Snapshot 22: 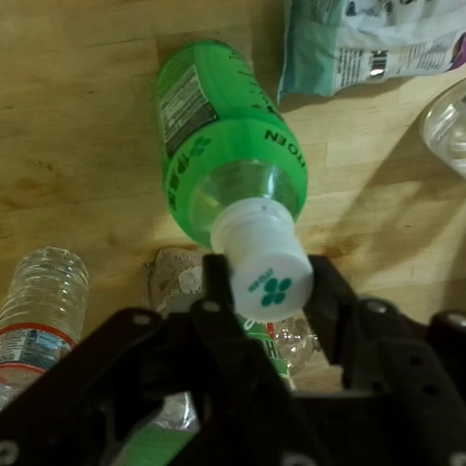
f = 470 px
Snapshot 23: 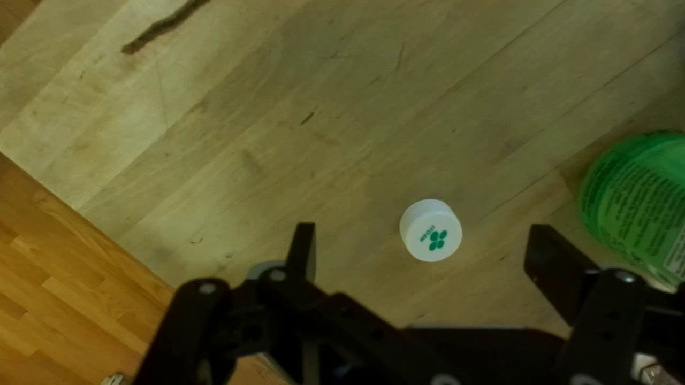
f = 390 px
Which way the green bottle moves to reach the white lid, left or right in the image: left.
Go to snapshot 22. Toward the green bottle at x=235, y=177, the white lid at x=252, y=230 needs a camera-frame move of 0.3 cm to the left, 2.1 cm up and 2.3 cm forward.
